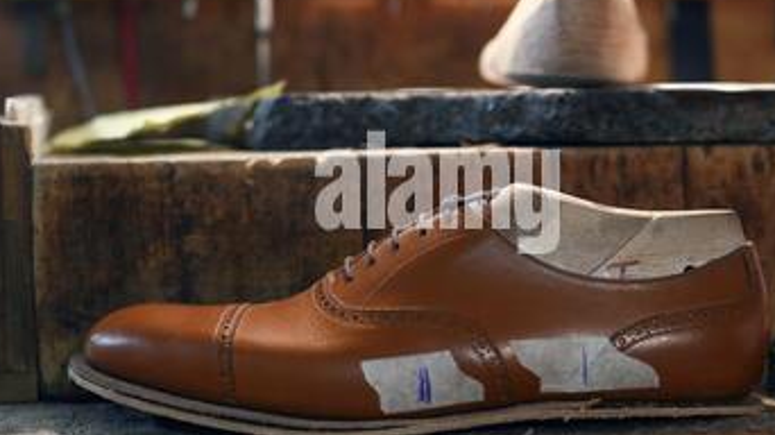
Query: The surface at (440,322) and the masking tape on shoe at (583,365): distance? Roughly is fine. Write numbers in words.
Result: sixty-four millimetres
Query: What distance is there between the shoe toe cap at (162,350) and the brown leather shoe at (465,329)? Roughly is fine. Write numbers in words.
Result: one hundred thirty-one millimetres
Query: I want to know how far the shoe sole at (395,424) is from the camera. Roughly is fine. Write numbers in words.
Result: seven hundred twenty-eight millimetres
Query: depth from camera for the shoe toe cap at (162,350)
Roughly is fine. Write numbers in words.
Result: seven hundred thirty-five millimetres
